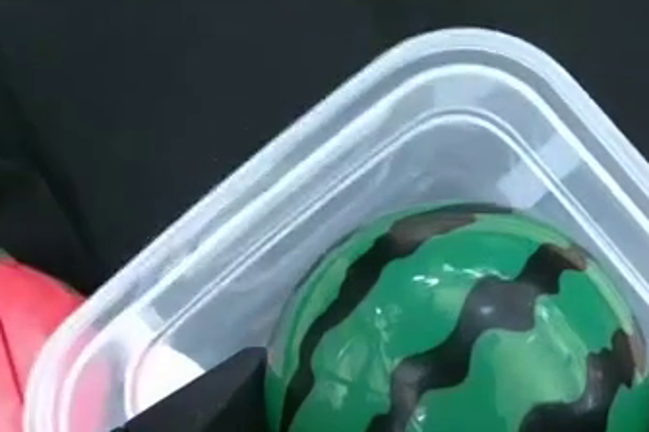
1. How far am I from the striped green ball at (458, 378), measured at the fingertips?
My estimate: 0.031 m.
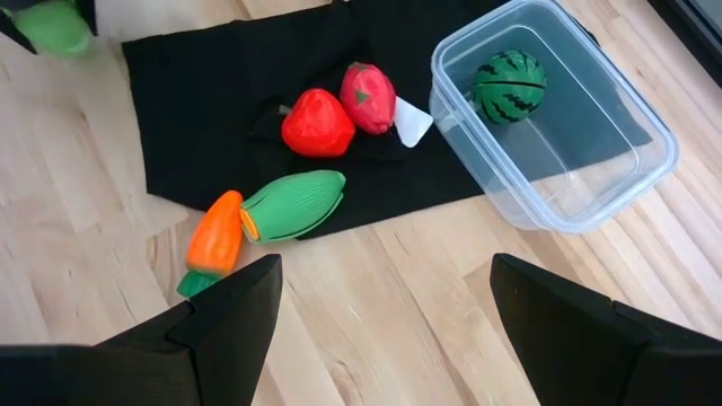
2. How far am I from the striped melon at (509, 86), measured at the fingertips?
My estimate: 0.247 m.
